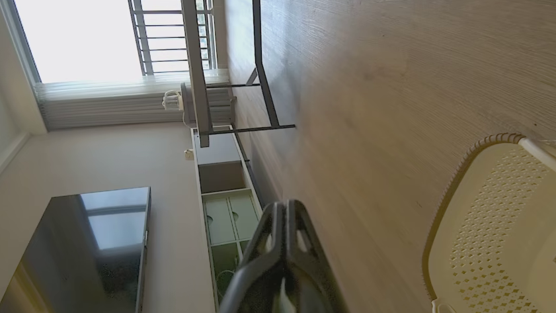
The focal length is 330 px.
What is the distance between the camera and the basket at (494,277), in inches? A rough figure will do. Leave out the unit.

19

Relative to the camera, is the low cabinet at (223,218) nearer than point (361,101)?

no

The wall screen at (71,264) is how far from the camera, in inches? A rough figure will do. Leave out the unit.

69

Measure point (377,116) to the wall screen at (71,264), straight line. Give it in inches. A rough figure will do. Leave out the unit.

70

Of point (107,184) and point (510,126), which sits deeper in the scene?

point (107,184)

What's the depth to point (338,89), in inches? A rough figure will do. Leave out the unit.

43

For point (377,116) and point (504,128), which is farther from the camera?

point (377,116)

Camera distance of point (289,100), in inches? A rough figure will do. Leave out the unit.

65

